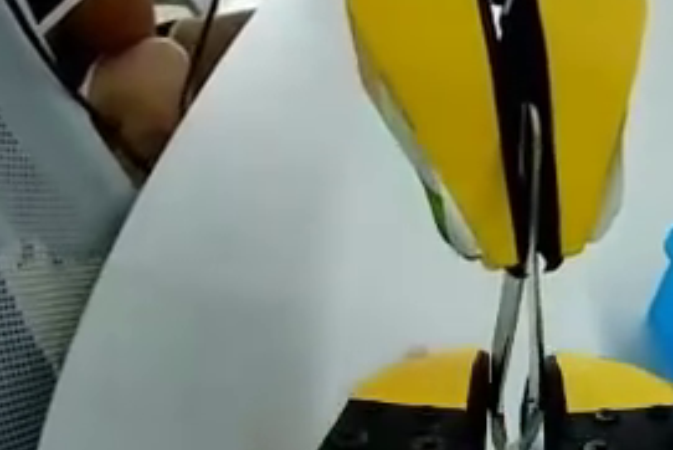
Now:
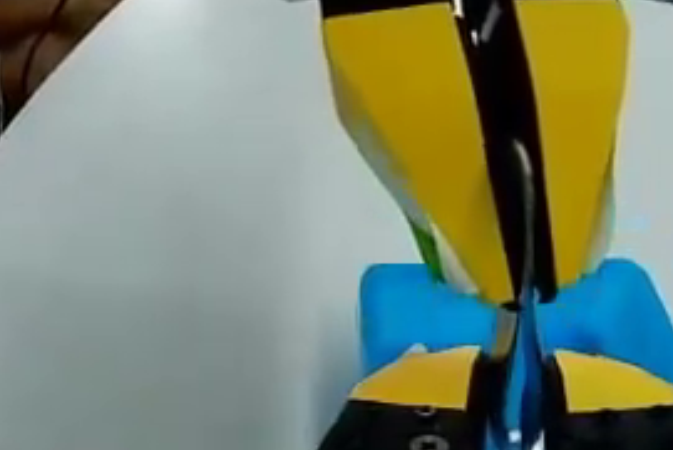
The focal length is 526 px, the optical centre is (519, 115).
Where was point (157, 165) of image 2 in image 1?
[375, 164]
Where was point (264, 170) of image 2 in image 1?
hidden
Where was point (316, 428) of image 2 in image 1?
hidden
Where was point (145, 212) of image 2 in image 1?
[380, 210]
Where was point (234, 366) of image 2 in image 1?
[527, 343]
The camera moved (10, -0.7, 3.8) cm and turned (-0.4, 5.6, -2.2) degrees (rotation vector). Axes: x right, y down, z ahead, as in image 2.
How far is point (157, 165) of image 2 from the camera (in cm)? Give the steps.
Match in image 1: (375, 164)
Lens distortion: too large to triangulate
Estimated depth ≈ 26.4 cm
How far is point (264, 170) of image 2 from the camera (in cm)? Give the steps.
Match in image 1: hidden, so can't triangulate
Estimated depth ≈ 29.0 cm
